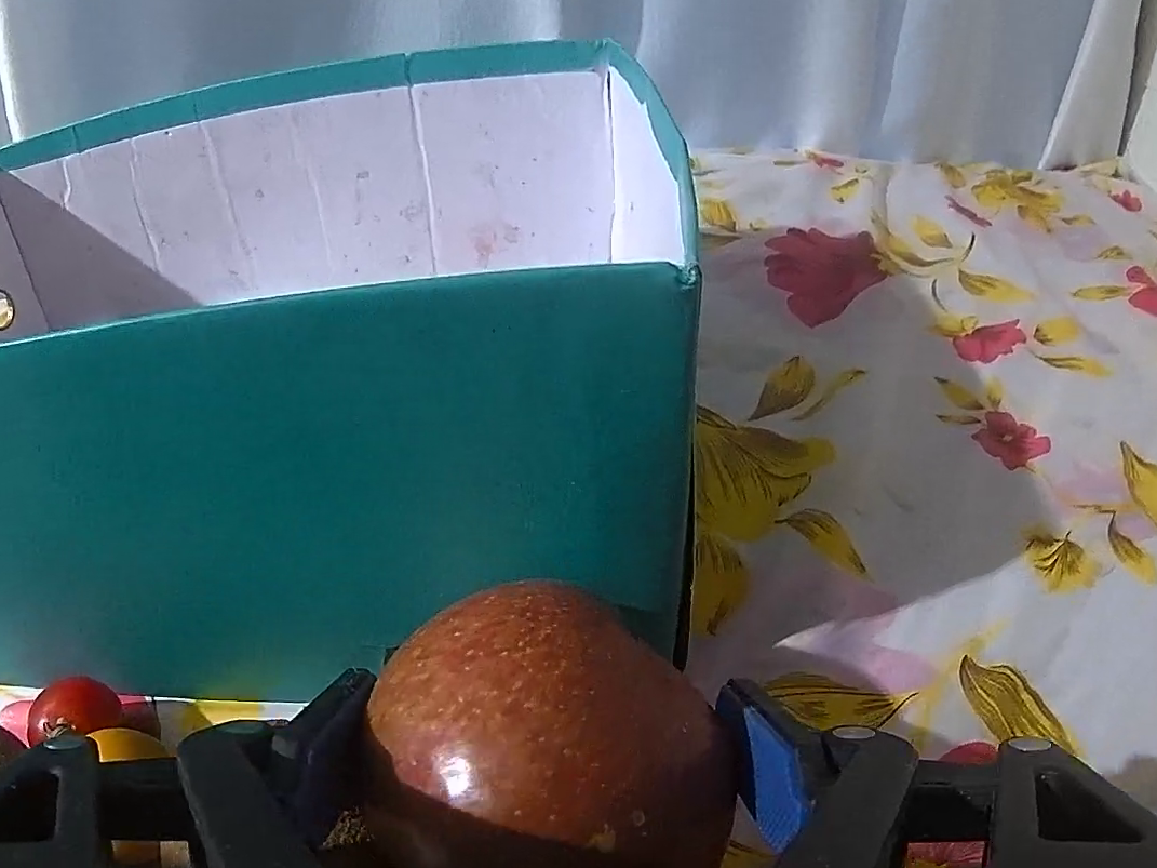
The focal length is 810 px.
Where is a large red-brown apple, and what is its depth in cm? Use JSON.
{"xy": [543, 763], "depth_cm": 9.6}
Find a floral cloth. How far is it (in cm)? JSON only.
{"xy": [1035, 456], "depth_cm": 23.6}
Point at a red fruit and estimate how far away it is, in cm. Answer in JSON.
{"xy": [81, 705], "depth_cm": 16.7}
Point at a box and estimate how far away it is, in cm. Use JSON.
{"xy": [189, 392], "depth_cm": 12.5}
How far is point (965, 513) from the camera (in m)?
0.219
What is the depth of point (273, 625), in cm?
16.6
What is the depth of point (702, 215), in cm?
37.8
